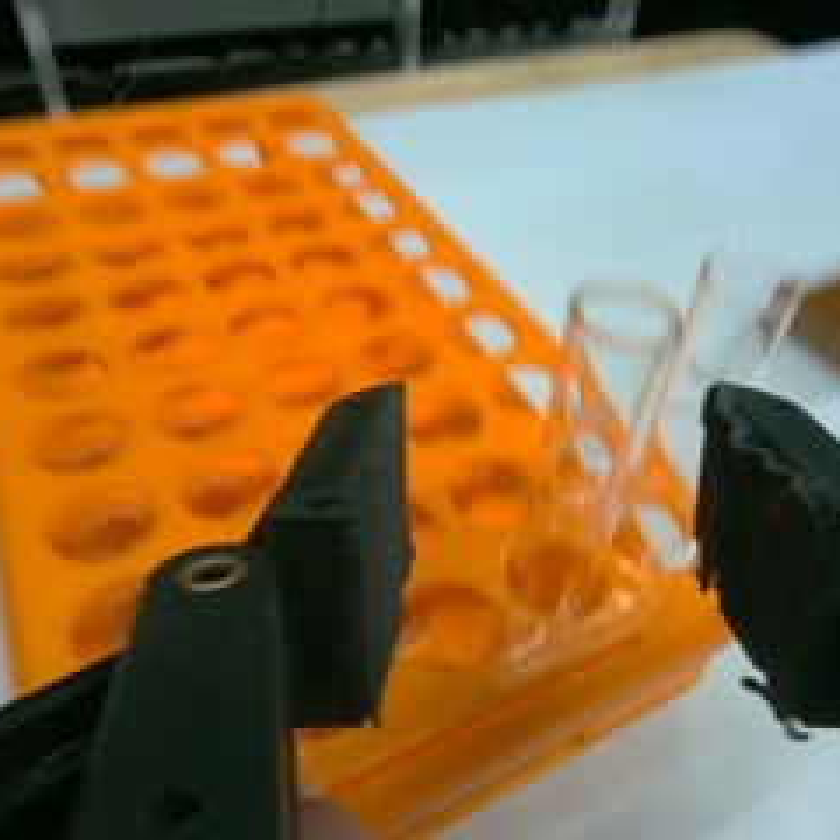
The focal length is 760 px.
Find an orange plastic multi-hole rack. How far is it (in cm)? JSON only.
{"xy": [211, 274], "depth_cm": 19.5}
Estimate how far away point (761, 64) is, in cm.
51.0
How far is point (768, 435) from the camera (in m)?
0.087
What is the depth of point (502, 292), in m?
0.200
